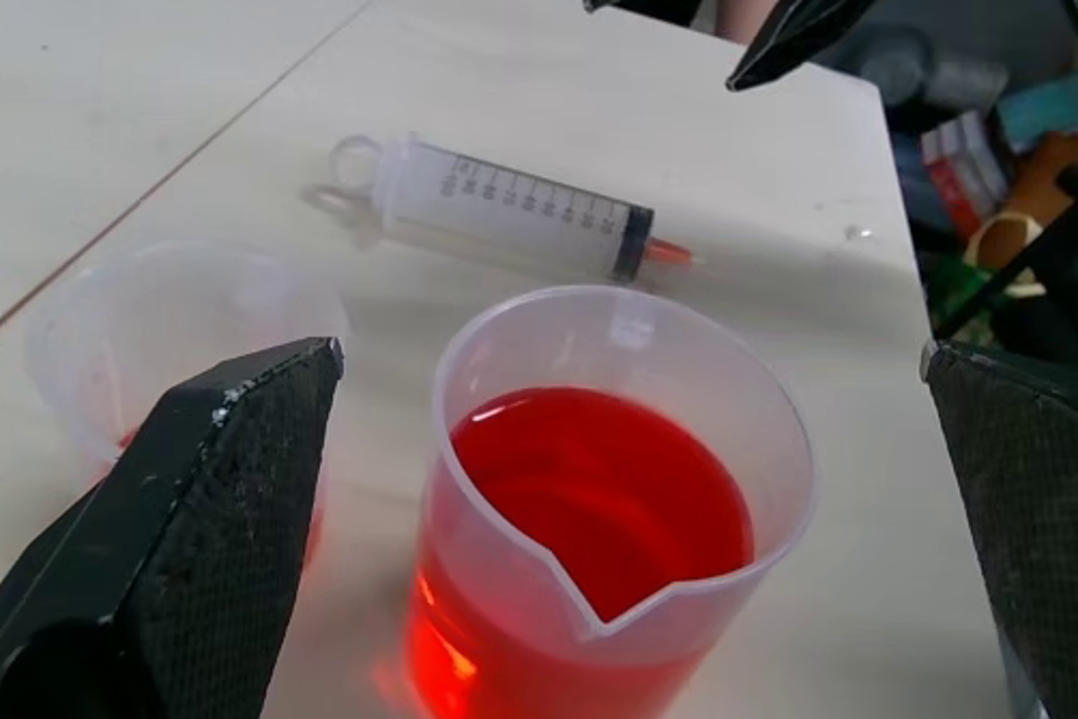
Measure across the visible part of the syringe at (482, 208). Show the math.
Real size ≈ 18.7 cm
Opposite edges: (332, 166), (685, 267)
Size in the image = √((685 - 332)² + (267 - 166)²) = 367 px
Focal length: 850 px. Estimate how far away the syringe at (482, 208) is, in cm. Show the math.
Distance from the camera = focal length × real size / size in the image = 850 × 18.7 / 367 = 43.3 cm
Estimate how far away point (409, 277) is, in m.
0.378
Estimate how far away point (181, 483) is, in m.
0.065
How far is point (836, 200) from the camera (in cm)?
53.0
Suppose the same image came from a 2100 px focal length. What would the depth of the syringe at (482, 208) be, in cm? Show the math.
Distance from the camera = focal length × real size / size in the image = 2100 × 18.7 / 367 = 107.0 cm
